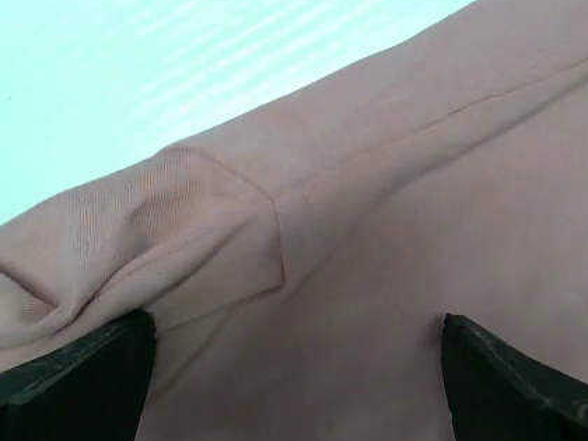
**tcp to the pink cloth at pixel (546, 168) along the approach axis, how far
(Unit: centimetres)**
3.7

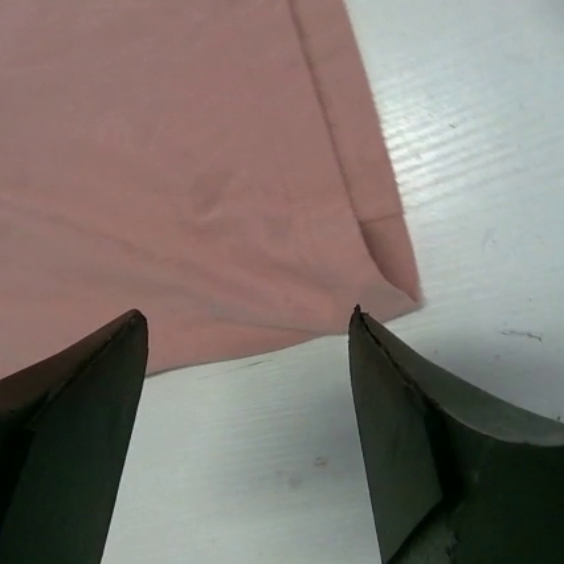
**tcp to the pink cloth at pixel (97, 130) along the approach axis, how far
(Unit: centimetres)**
13.3

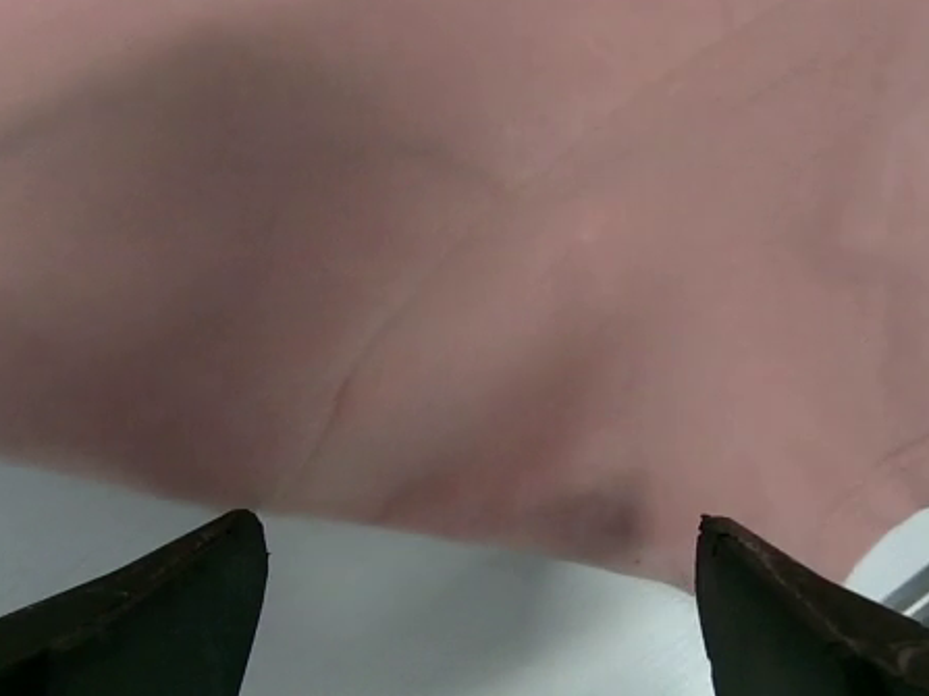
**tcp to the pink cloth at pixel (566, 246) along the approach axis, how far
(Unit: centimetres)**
4.9

